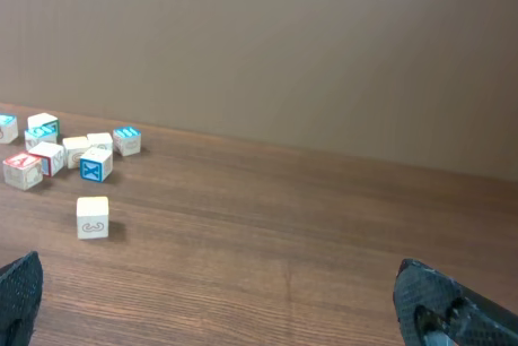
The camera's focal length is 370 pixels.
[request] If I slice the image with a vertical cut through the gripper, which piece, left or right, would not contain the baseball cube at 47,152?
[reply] right
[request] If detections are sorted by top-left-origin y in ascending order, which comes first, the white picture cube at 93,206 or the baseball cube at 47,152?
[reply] the baseball cube
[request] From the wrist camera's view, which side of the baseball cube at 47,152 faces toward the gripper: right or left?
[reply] right
